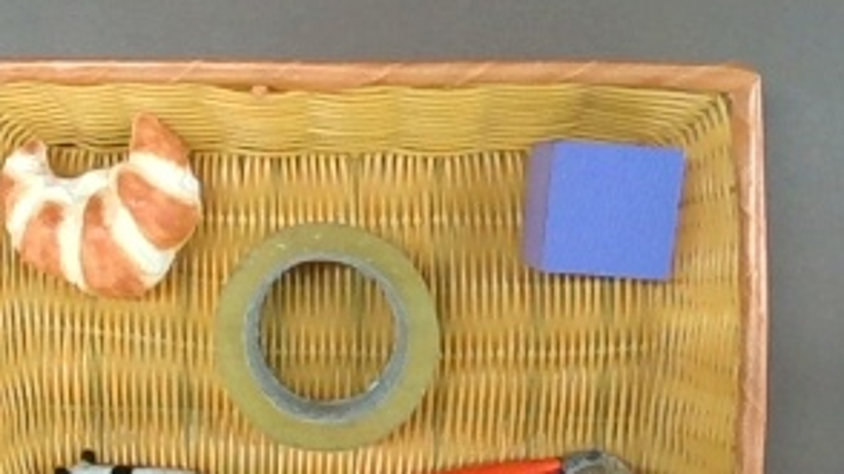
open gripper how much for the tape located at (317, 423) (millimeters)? 111 millimeters
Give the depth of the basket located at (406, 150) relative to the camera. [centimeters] 57 centimeters
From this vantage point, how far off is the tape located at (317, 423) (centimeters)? 56 centimeters
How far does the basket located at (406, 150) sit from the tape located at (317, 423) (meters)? 0.15 meters
